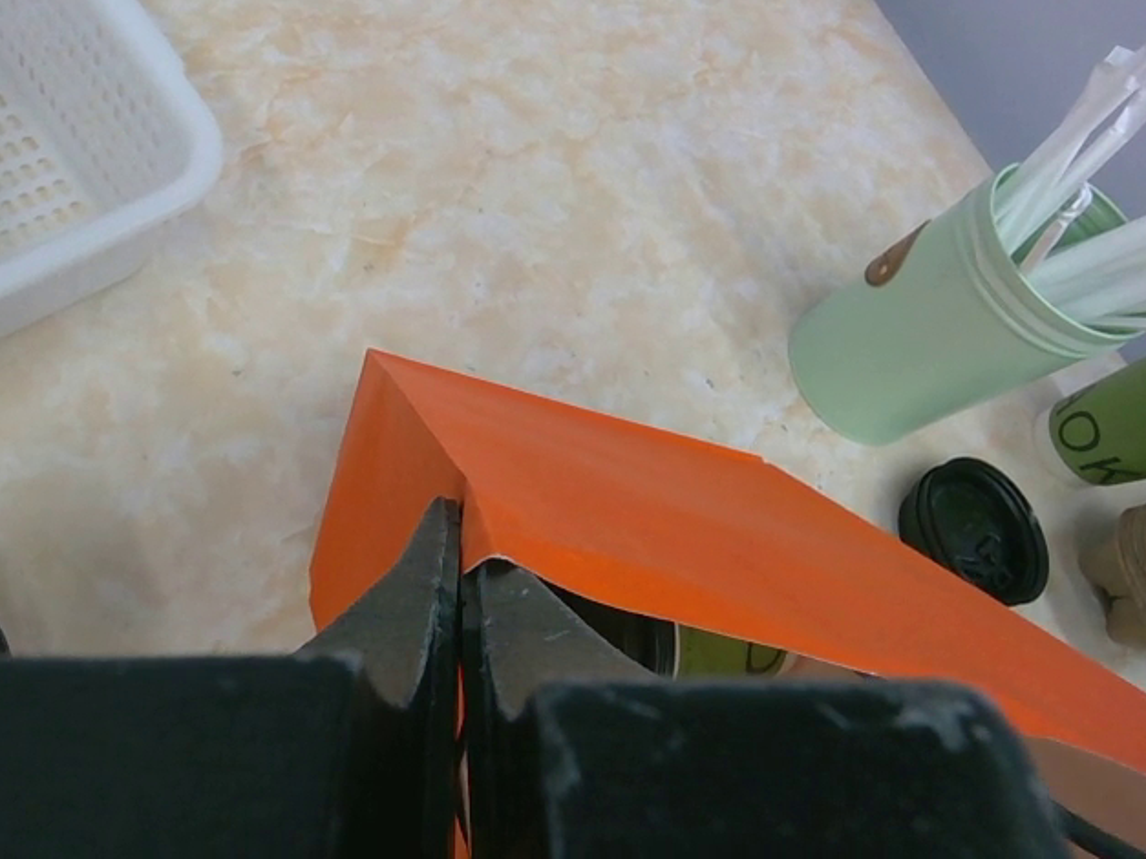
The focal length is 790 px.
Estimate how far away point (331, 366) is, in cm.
43.2
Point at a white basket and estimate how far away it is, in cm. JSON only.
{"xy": [59, 119], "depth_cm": 41.8}
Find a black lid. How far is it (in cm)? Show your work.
Location: (969, 521)
Opposite edges: (916, 484), (1048, 565)
Span in the image = sqrt((1048 - 916)^2 + (565 - 484)^2) = 155 px
Real span ≈ 9.7 cm
Depth = focal length * real span / span in the image = 790 * 9.7 / 155 = 49.4 cm
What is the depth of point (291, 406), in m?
0.416
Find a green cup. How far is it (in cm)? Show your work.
Location: (925, 339)
Opposite edges: (888, 251), (990, 396)
Span in the image = sqrt((990 - 888)^2 + (396 - 251)^2) = 177 px
Real span ≈ 10.0 cm
Depth = focal length * real span / span in the image = 790 * 10.0 / 177 = 44.6 cm
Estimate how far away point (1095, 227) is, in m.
0.430
